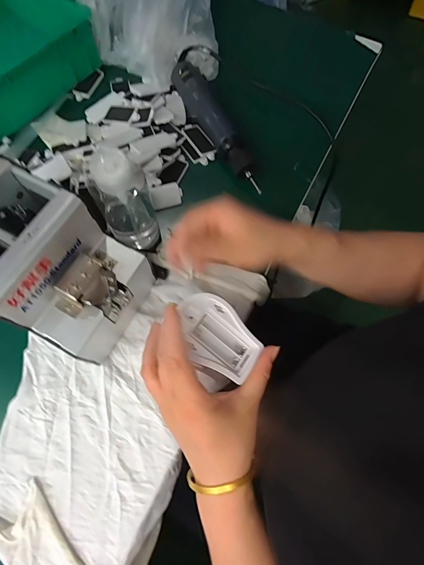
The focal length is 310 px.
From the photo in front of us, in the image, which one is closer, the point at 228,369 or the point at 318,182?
the point at 228,369

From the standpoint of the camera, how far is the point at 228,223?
0.30 m

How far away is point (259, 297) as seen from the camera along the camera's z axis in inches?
15.85

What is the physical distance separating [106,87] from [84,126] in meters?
0.09

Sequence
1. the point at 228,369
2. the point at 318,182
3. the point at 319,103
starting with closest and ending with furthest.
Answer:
1. the point at 228,369
2. the point at 319,103
3. the point at 318,182

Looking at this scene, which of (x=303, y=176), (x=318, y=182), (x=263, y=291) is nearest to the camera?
(x=263, y=291)

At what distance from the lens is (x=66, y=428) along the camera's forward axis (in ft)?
1.12

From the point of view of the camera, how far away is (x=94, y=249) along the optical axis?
0.33 meters

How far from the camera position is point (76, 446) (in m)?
0.34

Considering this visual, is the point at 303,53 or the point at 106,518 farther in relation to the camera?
the point at 303,53

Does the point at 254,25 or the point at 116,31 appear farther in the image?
the point at 254,25

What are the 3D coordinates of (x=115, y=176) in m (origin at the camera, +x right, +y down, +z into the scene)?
(-0.097, -0.107, 0.309)

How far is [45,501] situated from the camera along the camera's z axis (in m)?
0.32

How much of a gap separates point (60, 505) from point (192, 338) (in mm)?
234

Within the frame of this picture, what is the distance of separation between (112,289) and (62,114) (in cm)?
35.5

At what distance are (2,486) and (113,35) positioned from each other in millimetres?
652

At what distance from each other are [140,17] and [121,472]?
0.60 metres

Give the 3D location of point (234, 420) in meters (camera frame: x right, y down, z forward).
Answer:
(0.019, 0.113, 0.249)

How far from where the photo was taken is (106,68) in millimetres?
523

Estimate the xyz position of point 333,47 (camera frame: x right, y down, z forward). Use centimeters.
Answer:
(23.8, -46.0, 59.8)

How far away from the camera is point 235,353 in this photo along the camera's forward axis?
289 millimetres

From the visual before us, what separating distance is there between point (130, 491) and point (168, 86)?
1.870ft

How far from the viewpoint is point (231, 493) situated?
0.796 ft
